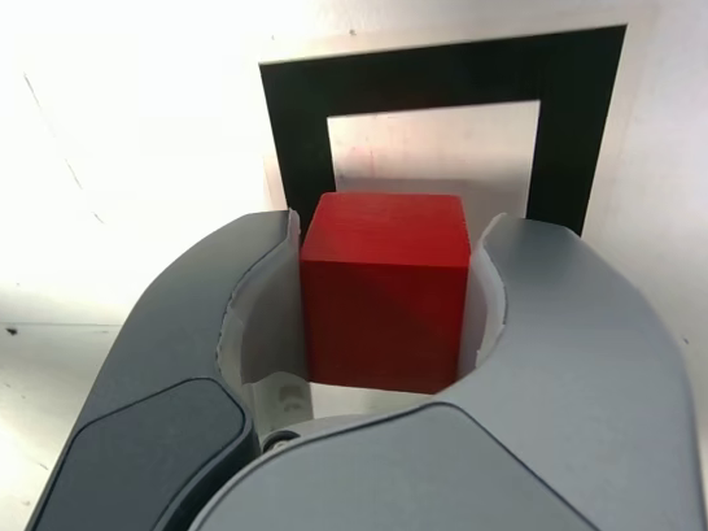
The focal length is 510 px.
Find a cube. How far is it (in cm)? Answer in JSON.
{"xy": [384, 290], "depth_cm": 11.5}
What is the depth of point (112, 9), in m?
0.147
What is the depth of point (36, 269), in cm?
22.2
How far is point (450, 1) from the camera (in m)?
0.131
